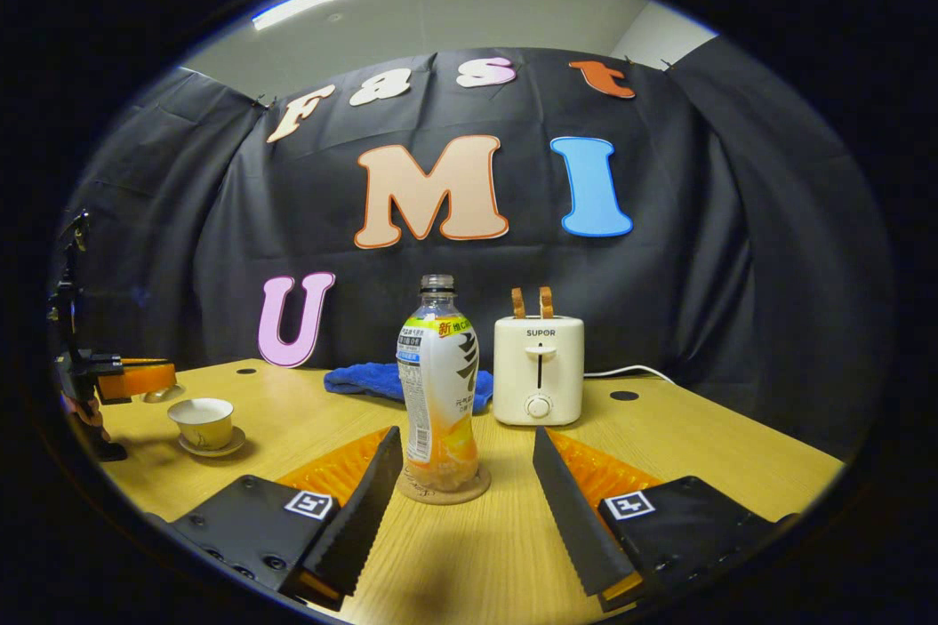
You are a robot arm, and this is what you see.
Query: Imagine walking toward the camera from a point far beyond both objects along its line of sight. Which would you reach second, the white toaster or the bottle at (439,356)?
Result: the bottle
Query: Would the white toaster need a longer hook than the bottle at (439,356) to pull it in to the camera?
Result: yes
